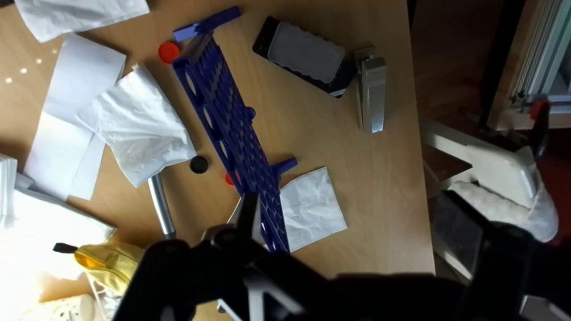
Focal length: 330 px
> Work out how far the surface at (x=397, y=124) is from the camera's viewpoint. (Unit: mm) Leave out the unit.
591
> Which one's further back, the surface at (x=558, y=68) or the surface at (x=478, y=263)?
surface at (x=558, y=68)
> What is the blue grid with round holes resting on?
A wooden tabletop
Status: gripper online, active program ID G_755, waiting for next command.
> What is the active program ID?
The active program ID is G_755.
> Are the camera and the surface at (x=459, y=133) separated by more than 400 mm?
Yes.
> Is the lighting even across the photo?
No, bright at lower left, dark at right
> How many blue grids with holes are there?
One
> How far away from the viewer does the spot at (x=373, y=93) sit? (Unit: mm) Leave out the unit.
501
